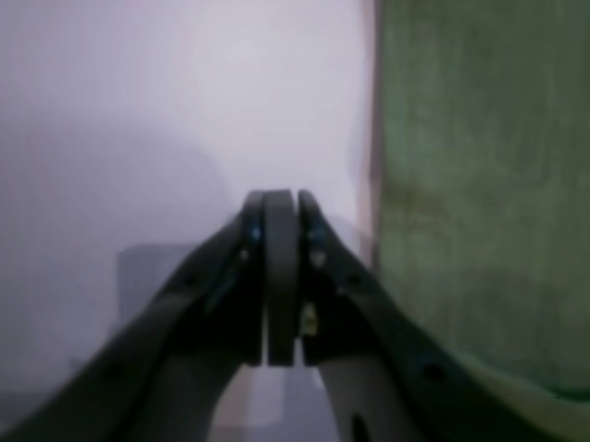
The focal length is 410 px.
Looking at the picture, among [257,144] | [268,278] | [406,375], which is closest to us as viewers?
[406,375]

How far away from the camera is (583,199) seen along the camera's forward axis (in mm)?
130

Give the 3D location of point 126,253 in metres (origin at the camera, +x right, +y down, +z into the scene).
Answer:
(-0.059, 0.012, 0.141)

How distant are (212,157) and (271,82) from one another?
0.030m

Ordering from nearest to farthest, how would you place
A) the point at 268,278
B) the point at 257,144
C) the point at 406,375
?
the point at 406,375 → the point at 268,278 → the point at 257,144

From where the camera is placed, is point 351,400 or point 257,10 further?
point 257,10

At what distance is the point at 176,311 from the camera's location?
0.240ft

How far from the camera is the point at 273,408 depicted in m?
0.145

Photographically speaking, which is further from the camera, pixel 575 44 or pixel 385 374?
pixel 575 44

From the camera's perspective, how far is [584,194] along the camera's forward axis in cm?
13.0

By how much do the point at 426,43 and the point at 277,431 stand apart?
13.9cm

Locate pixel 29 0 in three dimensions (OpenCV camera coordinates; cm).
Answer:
(-8.9, -7.4, 13.6)

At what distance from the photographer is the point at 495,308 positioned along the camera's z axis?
0.448 feet

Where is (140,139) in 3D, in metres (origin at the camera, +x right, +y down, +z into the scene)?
(-0.051, -0.027, 0.135)

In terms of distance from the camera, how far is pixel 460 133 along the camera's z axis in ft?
0.432

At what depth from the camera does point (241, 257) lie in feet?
0.296

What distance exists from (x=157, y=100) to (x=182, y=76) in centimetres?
1.1

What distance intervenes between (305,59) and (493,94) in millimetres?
59

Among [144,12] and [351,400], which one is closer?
[351,400]

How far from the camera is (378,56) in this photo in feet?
0.414

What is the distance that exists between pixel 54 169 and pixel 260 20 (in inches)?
3.39

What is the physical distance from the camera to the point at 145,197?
138 mm

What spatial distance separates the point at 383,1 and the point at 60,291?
0.479 ft
